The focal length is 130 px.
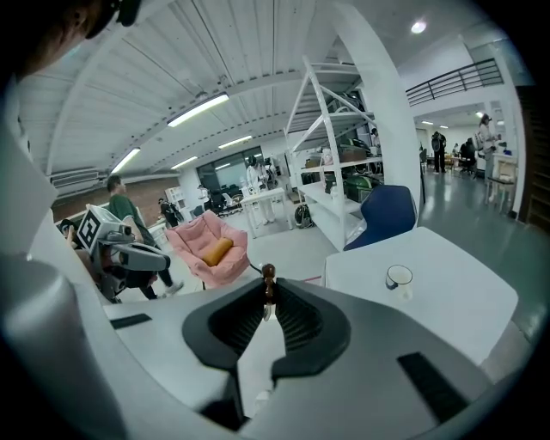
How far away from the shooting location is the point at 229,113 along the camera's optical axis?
2750 mm

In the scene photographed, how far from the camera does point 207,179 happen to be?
4899 mm

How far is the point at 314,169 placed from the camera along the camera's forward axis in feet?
4.982

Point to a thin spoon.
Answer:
[268, 277]

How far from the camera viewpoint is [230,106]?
2465 millimetres

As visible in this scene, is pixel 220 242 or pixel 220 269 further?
pixel 220 242

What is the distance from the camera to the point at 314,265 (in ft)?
4.753

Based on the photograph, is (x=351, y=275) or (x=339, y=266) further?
(x=339, y=266)

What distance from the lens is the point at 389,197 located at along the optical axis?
31.35 inches

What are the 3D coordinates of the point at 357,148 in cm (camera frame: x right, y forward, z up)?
(86.5, 110.5, 71.2)

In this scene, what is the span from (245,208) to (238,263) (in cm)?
135.2

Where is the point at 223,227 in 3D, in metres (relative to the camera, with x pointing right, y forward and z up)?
(-0.604, 1.501, -0.122)

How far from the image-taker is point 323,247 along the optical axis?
1703 mm

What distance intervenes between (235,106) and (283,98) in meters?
1.221

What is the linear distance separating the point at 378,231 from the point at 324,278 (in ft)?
2.337

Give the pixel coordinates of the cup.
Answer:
[398,277]

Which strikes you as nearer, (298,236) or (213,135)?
(298,236)

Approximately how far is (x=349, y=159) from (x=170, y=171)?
252.26 inches

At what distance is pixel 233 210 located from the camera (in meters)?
5.207
